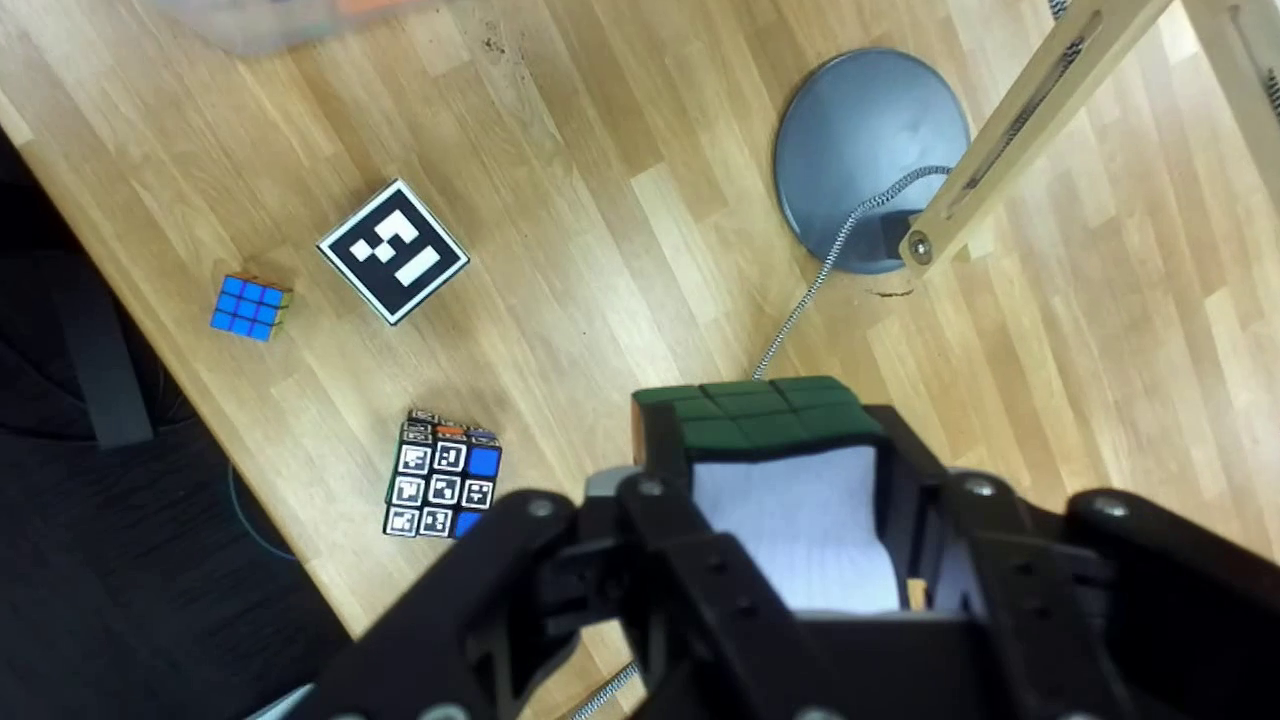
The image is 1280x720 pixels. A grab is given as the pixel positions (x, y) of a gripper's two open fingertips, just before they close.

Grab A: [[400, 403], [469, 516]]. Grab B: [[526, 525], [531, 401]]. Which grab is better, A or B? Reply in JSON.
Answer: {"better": "A", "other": "misses"}

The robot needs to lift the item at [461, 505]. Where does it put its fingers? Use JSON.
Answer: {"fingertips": [[370, 475], [511, 470]]}

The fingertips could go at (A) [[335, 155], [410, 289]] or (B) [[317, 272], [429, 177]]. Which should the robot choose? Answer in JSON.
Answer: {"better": "B", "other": "finger_hits_object"}

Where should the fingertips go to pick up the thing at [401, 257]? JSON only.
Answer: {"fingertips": [[343, 297], [451, 207]]}

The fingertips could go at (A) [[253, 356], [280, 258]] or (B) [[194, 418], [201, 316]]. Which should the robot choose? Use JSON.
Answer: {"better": "A", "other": "slips"}

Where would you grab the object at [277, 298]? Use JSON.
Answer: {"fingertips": [[208, 289], [305, 319]]}

